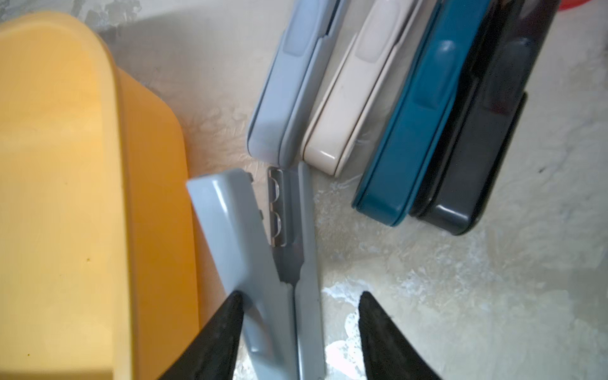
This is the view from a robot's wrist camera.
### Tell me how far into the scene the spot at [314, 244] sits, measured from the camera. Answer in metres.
0.143

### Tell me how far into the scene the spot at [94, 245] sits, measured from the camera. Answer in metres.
0.173

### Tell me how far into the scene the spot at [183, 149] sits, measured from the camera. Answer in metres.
0.156

